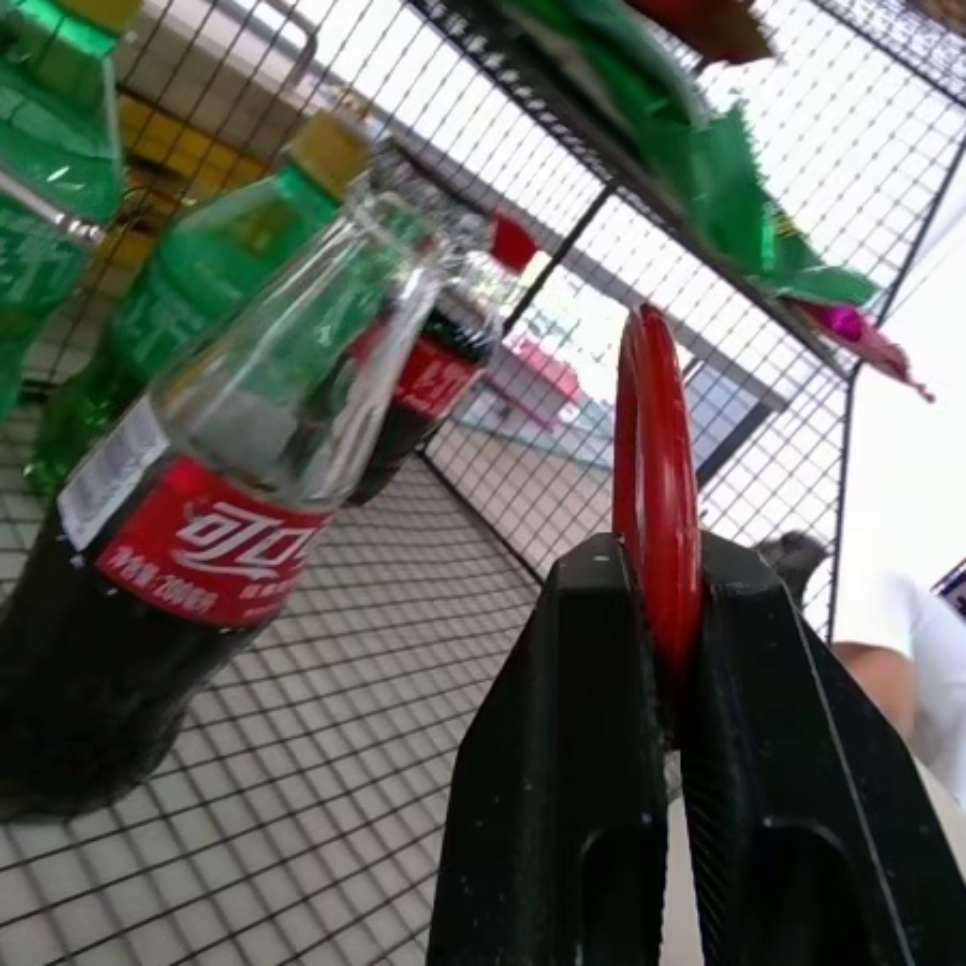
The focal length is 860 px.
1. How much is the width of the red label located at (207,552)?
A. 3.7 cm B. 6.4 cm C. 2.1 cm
A
